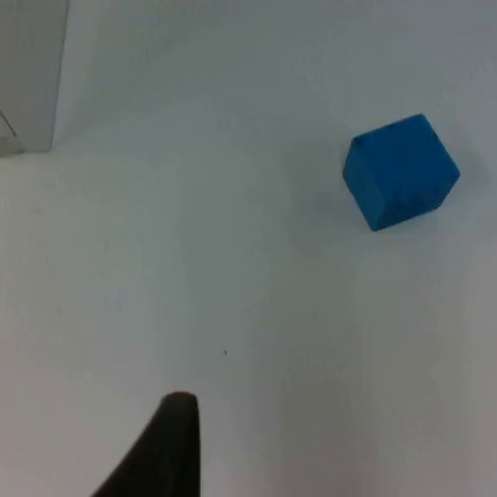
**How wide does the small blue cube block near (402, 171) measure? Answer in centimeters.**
Roughly 6.9 centimeters.

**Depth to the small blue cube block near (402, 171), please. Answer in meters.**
Roughly 0.388 meters.

